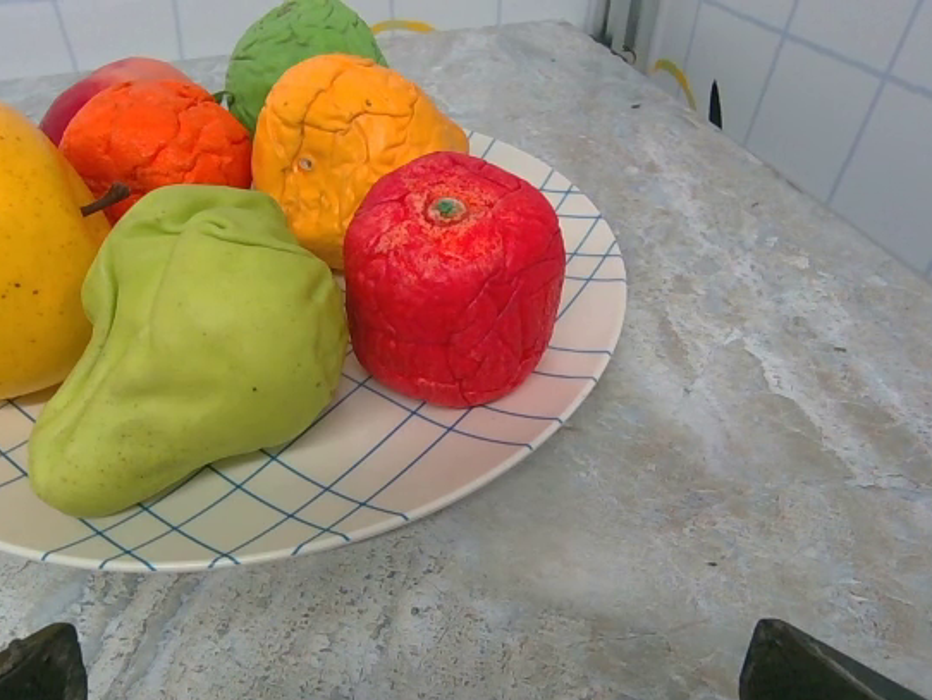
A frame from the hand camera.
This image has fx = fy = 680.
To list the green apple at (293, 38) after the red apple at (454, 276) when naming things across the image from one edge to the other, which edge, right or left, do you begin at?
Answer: Right
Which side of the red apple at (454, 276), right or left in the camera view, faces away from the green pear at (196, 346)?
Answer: Right
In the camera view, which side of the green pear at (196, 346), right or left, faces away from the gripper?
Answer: Left
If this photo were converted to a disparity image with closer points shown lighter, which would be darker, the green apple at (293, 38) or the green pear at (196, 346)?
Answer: The green apple
